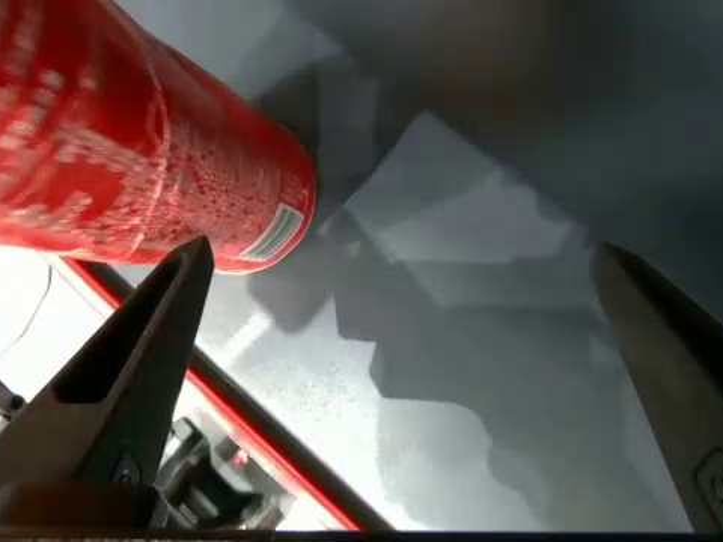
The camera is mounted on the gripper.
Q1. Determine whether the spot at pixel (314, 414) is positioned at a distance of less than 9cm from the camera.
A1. no

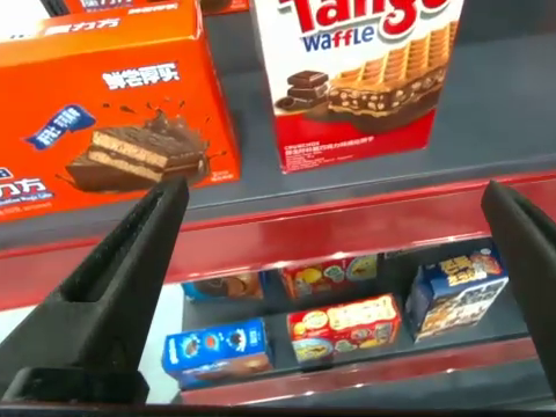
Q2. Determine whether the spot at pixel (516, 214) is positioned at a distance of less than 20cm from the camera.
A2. yes

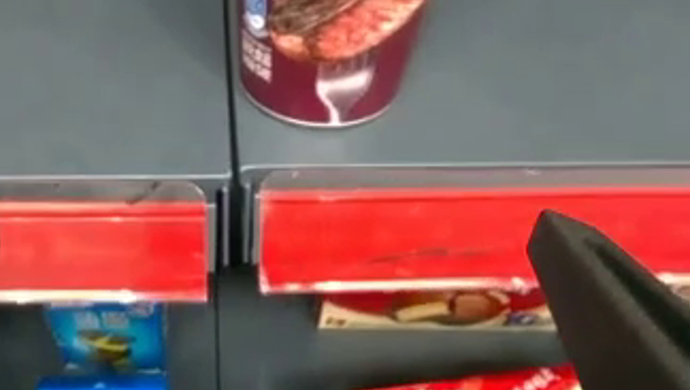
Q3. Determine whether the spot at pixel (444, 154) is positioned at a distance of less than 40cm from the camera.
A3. yes

